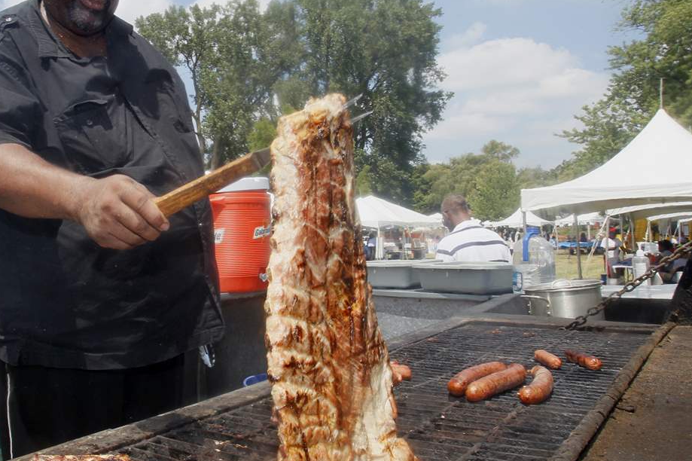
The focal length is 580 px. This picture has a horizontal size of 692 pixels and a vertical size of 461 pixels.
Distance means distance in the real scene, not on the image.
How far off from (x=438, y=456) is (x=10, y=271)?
1777 mm

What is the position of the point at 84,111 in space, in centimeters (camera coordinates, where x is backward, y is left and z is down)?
(-236, 109, -50)

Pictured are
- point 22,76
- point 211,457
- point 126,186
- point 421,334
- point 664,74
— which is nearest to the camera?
point 126,186

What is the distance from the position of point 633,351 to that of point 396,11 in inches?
154

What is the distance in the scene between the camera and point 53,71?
2390 millimetres

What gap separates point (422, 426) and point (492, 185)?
212 ft

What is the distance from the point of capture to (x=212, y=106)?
13.5 ft

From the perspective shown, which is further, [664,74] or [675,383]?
[664,74]

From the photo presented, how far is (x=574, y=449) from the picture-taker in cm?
183

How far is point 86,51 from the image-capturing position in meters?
2.59

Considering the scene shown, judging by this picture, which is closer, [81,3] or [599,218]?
[81,3]

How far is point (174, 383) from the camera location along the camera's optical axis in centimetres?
258

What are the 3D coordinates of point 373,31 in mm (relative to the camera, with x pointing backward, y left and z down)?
(-5361, -260, -1866)

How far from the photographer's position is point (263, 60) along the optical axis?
4.41 metres

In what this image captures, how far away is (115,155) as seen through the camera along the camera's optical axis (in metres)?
2.41

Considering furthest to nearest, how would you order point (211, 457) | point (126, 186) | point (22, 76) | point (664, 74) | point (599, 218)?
point (599, 218) > point (664, 74) > point (22, 76) > point (211, 457) > point (126, 186)

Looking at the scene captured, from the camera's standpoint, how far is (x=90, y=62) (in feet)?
8.26

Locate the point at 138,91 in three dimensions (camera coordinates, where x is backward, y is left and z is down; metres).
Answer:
(-2.61, 0.96, -0.64)

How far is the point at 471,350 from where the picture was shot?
369 cm

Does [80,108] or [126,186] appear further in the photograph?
[80,108]

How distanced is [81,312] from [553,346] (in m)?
2.84

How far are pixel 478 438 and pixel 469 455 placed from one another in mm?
209

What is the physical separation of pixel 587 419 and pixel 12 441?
225cm
